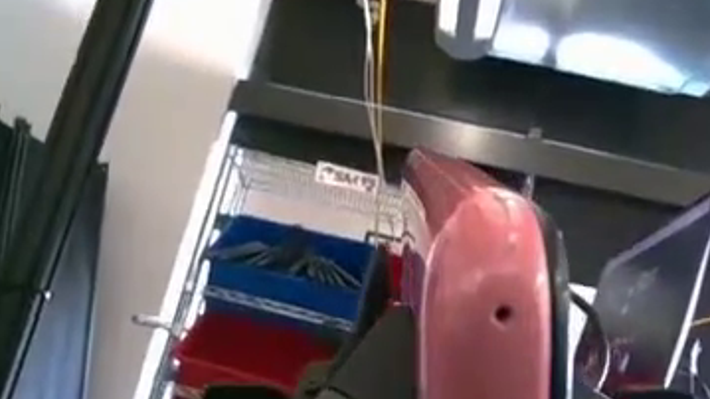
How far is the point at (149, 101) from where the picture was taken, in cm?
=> 334.8 cm
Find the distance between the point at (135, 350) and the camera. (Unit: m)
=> 3.010 m
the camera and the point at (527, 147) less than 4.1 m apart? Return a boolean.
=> true
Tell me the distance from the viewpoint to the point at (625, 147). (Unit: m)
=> 3.219 m
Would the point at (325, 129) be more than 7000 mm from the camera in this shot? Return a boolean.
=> false
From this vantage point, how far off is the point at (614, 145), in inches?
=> 127.0 in
